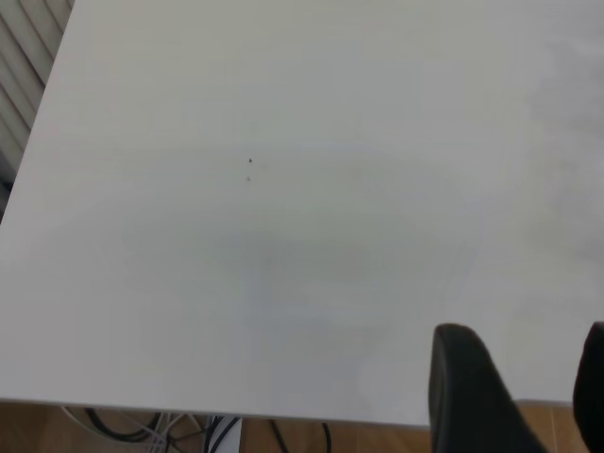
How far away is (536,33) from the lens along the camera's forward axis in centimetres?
63.4

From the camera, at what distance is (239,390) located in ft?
1.537

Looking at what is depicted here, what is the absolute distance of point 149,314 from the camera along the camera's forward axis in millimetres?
497

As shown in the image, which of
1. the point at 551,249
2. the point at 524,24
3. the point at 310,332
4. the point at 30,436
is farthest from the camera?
the point at 30,436

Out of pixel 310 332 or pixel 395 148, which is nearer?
pixel 310 332

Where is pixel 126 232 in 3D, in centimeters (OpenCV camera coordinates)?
(-16.6, -0.1, 53.2)

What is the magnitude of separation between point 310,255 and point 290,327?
70 millimetres

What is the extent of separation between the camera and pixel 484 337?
48.5 cm

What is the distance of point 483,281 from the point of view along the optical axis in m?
0.507

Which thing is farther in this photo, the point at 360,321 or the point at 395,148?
the point at 395,148

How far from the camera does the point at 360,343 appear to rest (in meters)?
0.484

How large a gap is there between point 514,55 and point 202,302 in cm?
41.6

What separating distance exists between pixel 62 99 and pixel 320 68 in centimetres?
26.9

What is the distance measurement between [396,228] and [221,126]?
20.5cm

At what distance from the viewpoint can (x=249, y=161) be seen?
1.853ft

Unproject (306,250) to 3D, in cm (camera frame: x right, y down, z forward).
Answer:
(-0.2, 1.6, 52.2)

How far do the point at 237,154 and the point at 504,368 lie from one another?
0.312 meters

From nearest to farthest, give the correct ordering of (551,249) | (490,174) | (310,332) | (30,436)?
(310,332)
(551,249)
(490,174)
(30,436)

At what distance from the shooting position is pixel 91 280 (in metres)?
0.512

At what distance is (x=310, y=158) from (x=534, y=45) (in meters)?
0.279

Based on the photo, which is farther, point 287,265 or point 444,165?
point 444,165

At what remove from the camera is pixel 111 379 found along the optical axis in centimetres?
47.4

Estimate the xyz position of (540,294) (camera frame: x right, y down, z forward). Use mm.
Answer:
(199, 53, 501)
